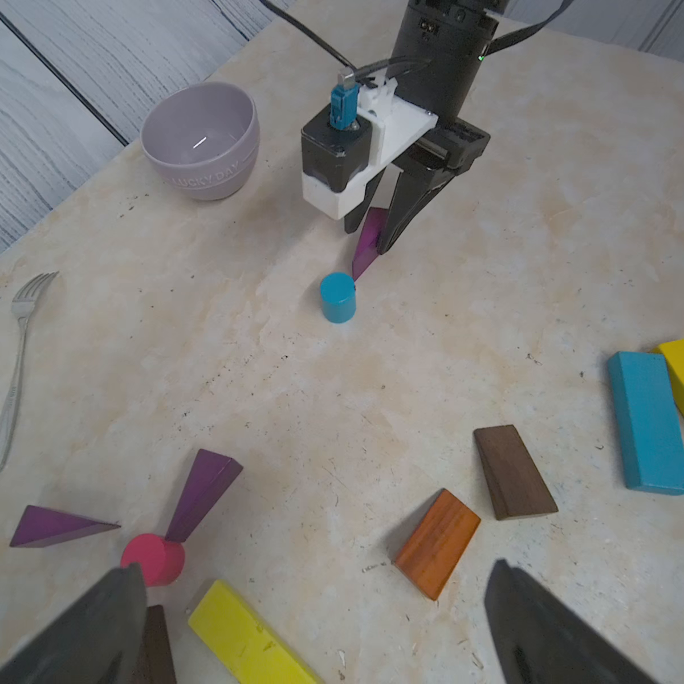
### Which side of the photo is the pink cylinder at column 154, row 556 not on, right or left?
right

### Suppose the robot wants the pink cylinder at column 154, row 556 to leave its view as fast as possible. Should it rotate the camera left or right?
right

